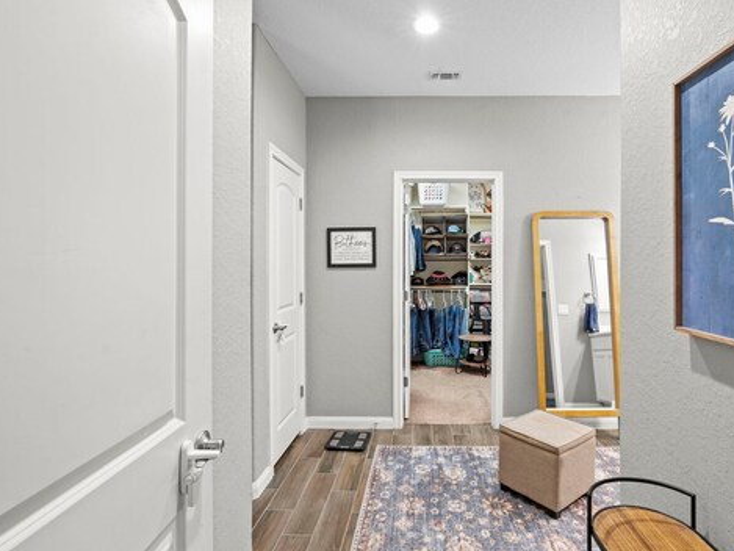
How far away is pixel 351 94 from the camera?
11.6ft

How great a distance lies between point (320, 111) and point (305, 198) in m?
0.71

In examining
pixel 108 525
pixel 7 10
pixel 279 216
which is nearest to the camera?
pixel 7 10

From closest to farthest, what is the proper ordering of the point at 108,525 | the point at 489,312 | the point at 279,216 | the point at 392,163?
the point at 108,525 < the point at 279,216 < the point at 392,163 < the point at 489,312

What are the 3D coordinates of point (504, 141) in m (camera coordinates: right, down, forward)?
(1.13, -1.09, 3.46)

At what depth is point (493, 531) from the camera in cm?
213

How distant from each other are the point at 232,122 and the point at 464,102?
2534mm

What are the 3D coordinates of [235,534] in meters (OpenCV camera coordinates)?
(-0.42, 0.85, 1.51)

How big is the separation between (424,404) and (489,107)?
8.98 ft

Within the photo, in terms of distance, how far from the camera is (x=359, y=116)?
141 inches

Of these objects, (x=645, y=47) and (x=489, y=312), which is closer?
(x=645, y=47)

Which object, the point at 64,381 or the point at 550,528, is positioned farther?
the point at 550,528

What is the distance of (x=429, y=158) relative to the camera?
11.6 feet

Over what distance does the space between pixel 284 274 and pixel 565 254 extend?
2183 millimetres

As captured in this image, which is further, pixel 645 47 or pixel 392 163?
pixel 392 163

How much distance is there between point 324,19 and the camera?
2491 mm

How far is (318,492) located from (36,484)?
228cm

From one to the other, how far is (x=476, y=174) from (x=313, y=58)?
1472 millimetres

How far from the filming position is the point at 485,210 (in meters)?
5.63

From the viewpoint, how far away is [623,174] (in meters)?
1.39

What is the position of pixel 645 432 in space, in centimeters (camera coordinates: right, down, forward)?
(86, 48, 126)

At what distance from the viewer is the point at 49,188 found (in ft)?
1.96

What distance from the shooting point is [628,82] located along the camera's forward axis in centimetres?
136
